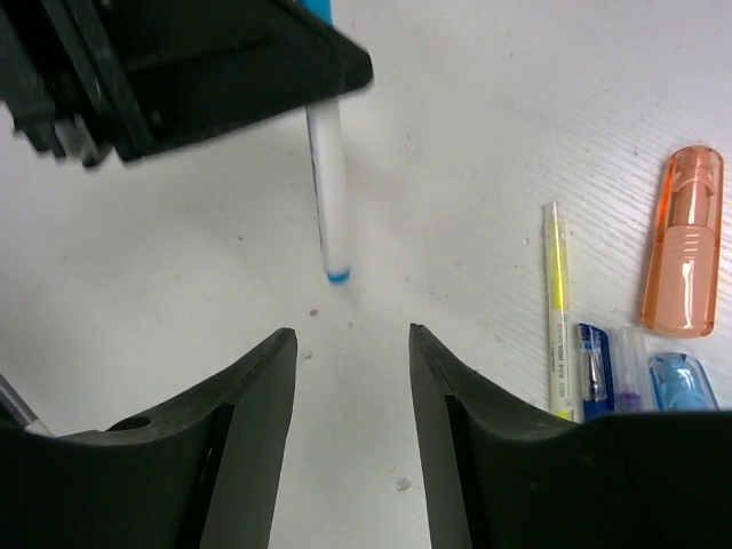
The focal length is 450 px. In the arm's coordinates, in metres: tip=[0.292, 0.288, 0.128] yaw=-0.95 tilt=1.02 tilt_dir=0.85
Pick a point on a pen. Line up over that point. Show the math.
Pen: pixel (557, 277)
Spot straight below the gripper: (425, 331)
Error right in the image: about 0.067 m
Error up in the image: about 0.026 m
Image right, in the arm's axes = (cos(yaw), sin(yaw)) = (cos(-0.95), sin(-0.95)) = (0.582, -0.813)
Image up, in the arm's axes = (-sin(yaw), cos(yaw)) = (0.813, 0.582)
Move = error right * image right + error up * image up = 0.067 * (0.582, -0.813) + 0.026 * (0.813, 0.582) = (0.060, -0.039) m
Goal = tip + move = (0.292, 0.288) + (0.060, -0.039) = (0.352, 0.249) m
Length of the move = sqrt(0.060^2 + (-0.039)^2) = 0.072 m
Lined up to begin with (within 0.02 m)? 0.072 >= 0.02, so no
